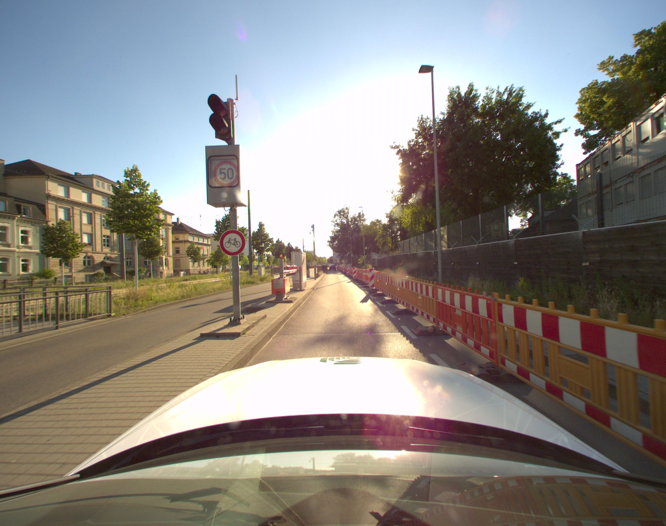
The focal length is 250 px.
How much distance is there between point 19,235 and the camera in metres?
34.6

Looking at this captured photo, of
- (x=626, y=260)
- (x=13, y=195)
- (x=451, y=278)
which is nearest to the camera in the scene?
(x=626, y=260)

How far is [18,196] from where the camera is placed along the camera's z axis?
1493 inches

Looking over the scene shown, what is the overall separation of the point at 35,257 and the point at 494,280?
5529 cm

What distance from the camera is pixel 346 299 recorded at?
35.9 feet

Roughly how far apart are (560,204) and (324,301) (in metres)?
10.2

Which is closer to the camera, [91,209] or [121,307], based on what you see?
[121,307]

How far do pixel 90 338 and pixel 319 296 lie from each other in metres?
8.21

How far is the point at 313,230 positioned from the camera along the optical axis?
947 inches

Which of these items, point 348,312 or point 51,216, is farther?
point 51,216

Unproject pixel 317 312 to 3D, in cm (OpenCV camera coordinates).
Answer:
(-48, 158, 809)

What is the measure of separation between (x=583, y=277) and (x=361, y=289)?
10.2 m

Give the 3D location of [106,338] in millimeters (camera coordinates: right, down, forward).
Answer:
(-5033, 1645, 5664)

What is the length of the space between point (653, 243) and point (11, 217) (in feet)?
181

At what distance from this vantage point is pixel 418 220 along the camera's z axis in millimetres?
44574

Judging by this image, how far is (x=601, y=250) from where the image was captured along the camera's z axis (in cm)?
596

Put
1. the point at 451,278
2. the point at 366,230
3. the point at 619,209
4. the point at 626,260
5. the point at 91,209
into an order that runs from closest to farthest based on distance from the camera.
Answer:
1. the point at 626,260
2. the point at 451,278
3. the point at 619,209
4. the point at 91,209
5. the point at 366,230

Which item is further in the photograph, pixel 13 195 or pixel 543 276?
pixel 13 195

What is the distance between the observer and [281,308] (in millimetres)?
8012

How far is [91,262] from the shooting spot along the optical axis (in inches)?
1760

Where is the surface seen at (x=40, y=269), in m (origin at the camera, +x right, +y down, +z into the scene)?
(-42.10, 0.95, 36.79)

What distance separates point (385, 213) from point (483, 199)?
52401mm

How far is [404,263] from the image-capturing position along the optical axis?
2306cm
